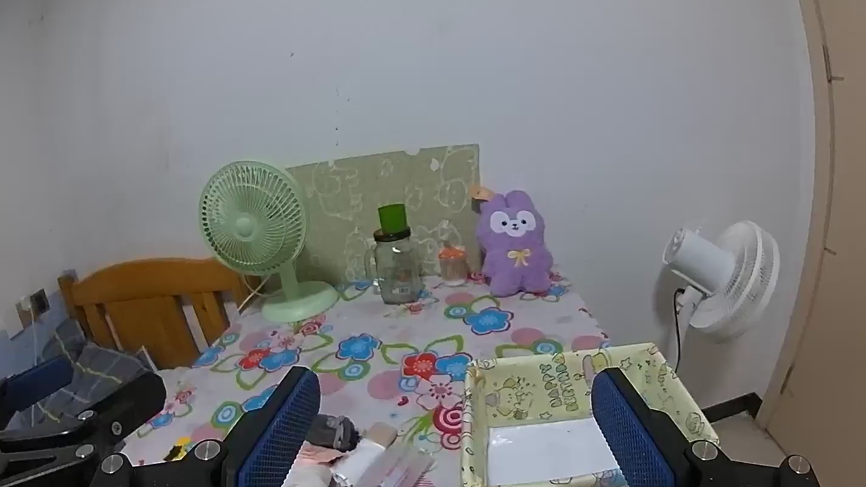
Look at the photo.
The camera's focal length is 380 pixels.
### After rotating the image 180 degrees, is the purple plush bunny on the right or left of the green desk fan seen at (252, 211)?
left

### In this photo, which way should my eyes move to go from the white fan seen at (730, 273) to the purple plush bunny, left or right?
left

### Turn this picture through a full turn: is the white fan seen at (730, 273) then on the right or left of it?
right

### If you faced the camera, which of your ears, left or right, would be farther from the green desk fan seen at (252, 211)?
left

